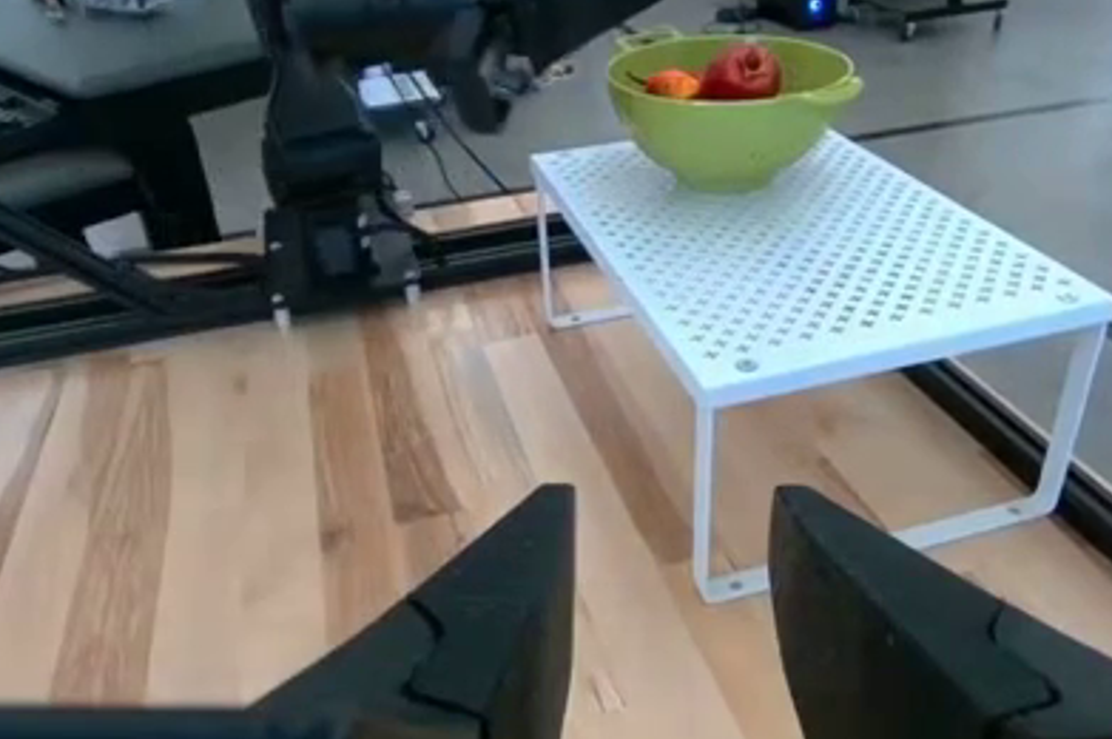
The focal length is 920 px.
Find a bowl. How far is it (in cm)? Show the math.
Location: (720, 143)
Edges: (615, 105), (831, 120)
Size in the image = √((831 − 615)² + (120 − 105)²) = 217 px
Physical size ≈ 12.6 cm
Depth = focal length × physical size / size in the image = 920 × 12.6 / 217 = 53.4 cm
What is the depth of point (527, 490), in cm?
55.9
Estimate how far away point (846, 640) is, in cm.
8.1
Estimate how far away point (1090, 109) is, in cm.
387.4
